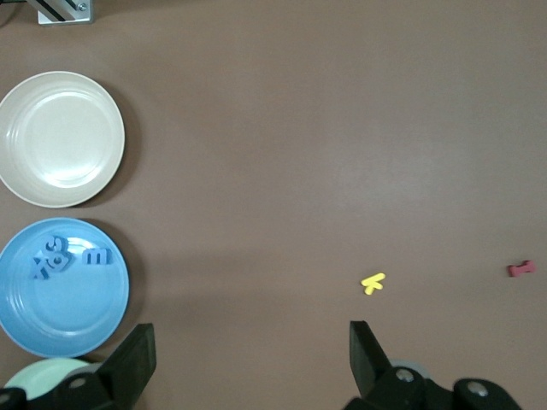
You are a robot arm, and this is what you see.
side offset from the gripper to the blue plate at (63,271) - left by 30.1 centimeters
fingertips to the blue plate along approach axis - 32.0 centimeters
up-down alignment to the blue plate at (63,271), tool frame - down by 7.4 centimeters
